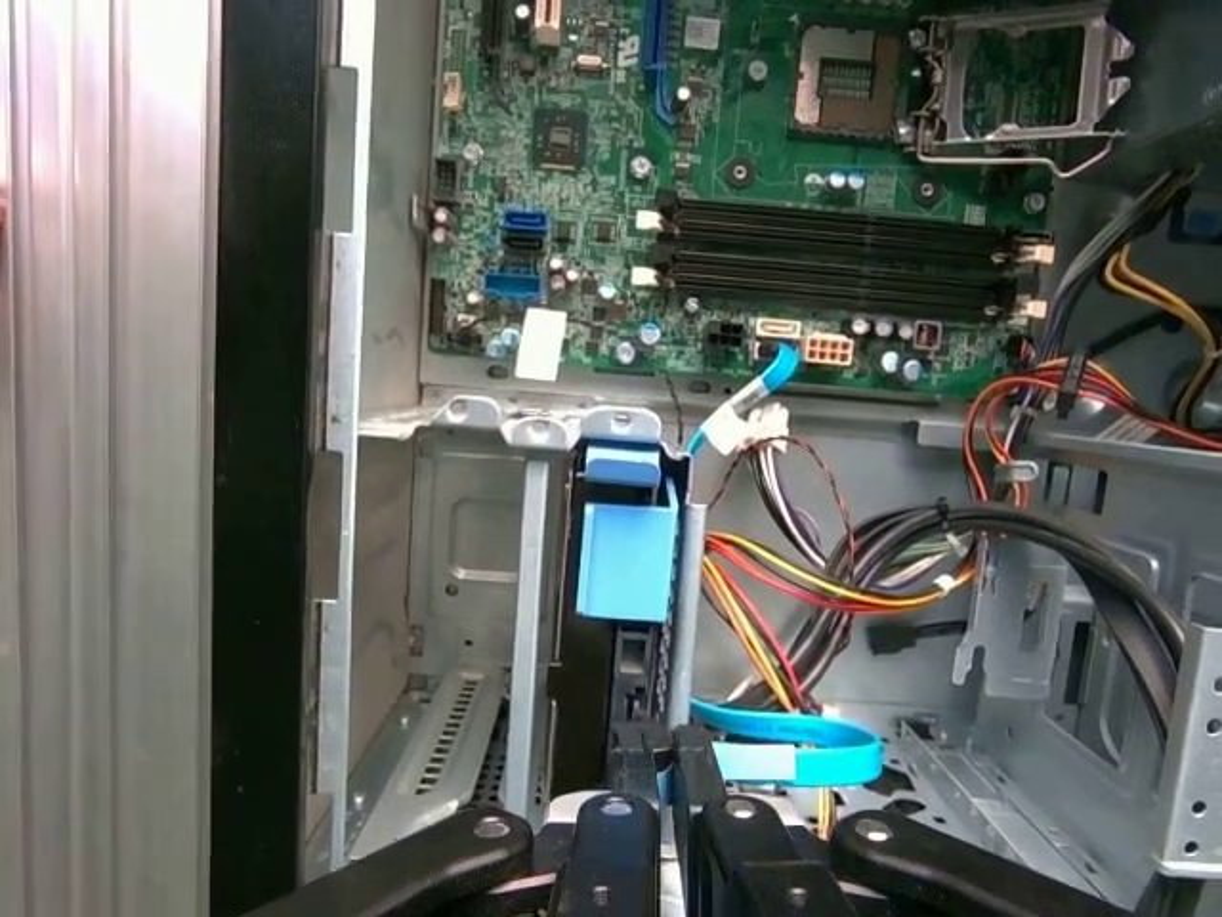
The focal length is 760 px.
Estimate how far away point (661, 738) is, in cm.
15.3
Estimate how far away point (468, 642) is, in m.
0.332
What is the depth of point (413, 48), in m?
0.264
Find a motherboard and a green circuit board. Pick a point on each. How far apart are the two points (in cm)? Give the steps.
Motherboard: pixel (694, 176), depth ≈ 29.7 cm
Green circuit board: pixel (736, 148), depth ≈ 29.6 cm
Difference across the image ≈ 2.0 cm
Depth difference = 29.7 − 29.6 = 0.1 cm
Total distance = √(difference across the image² + depth difference²) = √(2.0² + 0.1²) = 2.0 cm
